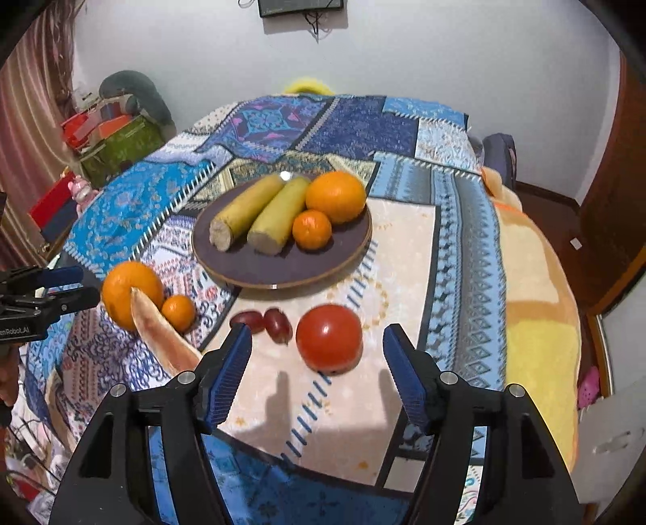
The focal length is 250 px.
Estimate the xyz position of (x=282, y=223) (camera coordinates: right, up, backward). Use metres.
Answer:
(-0.032, 0.041, -0.231)

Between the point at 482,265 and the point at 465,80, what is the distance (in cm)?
127.5

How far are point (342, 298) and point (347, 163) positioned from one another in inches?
9.96

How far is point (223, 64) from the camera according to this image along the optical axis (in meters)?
0.945

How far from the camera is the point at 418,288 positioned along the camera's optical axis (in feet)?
0.704

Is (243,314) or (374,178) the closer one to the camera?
(243,314)

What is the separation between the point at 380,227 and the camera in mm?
263

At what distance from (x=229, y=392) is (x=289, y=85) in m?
1.398

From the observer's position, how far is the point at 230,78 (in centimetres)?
102.0

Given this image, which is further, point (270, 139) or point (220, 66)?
point (220, 66)

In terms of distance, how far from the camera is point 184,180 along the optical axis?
1.102 feet

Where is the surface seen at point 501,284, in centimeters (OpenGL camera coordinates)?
(18.9, -1.7, -20.4)

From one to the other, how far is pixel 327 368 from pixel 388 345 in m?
0.072

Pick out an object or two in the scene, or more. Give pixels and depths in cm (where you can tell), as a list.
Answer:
- small orange (311, 229): 22.6 cm
- red tomato (329, 339): 15.7 cm
- orange-yellow blanket (537, 303)
- dark round plate (282, 266): 23.3 cm

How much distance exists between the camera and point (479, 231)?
245 mm

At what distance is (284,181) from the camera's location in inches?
11.39

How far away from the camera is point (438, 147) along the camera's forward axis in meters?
0.377

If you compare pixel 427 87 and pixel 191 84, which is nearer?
pixel 427 87
